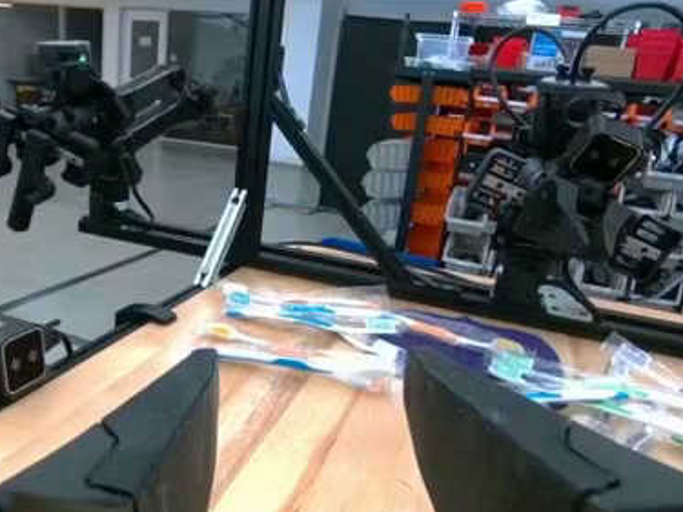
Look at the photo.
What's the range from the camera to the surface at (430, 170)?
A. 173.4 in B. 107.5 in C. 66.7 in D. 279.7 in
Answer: B.
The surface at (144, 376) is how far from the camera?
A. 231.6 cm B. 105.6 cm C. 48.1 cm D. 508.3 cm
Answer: C.
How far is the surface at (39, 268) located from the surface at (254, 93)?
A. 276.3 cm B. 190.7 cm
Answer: A.
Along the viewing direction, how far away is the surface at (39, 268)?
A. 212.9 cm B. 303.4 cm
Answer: B.
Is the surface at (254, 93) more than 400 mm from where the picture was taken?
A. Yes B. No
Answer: A.
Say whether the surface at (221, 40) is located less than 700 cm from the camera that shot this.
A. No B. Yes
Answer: B.
